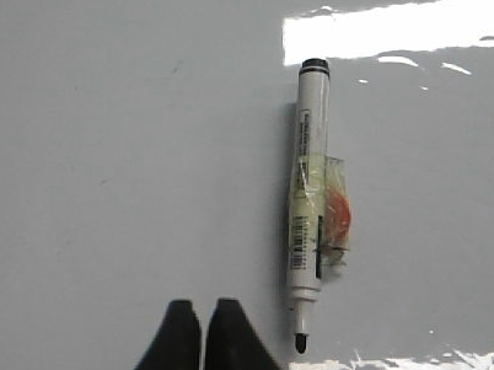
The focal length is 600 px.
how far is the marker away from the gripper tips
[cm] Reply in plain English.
The distance from the fingertips to the marker is 16.2 cm.

